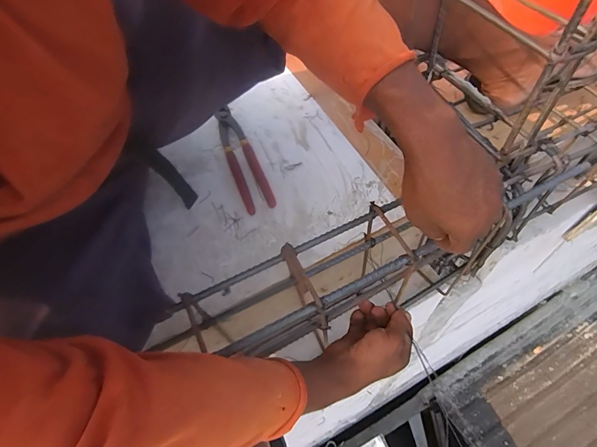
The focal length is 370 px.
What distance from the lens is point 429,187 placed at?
287mm

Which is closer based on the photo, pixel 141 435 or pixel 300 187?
pixel 141 435

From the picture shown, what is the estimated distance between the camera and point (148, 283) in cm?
40.2

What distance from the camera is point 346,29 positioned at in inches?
10.64

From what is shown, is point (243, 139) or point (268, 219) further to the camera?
point (243, 139)

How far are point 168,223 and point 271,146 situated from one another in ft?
0.632

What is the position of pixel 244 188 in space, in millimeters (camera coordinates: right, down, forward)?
(-76, -51, 538)

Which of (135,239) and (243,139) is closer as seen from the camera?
(135,239)

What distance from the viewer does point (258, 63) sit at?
0.443m

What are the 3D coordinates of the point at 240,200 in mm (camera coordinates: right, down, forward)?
(-81, -33, 529)

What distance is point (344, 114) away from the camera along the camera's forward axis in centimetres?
60.5

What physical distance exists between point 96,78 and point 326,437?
7.150ft

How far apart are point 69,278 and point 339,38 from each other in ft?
1.052

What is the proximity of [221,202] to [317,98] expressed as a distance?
0.251 m

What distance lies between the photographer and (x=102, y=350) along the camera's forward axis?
267mm

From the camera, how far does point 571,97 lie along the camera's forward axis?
0.564 metres

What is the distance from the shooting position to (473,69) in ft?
1.679

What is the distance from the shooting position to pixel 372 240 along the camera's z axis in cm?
45.3

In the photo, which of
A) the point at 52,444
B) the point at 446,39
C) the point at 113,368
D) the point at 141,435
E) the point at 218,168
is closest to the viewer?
the point at 52,444

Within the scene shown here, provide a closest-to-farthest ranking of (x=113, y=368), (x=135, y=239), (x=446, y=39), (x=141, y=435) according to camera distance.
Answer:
(x=141, y=435) → (x=113, y=368) → (x=135, y=239) → (x=446, y=39)

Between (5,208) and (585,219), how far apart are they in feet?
2.838

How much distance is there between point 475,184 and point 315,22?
17.4 cm

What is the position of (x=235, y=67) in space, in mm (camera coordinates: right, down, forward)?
(-75, -189, 449)
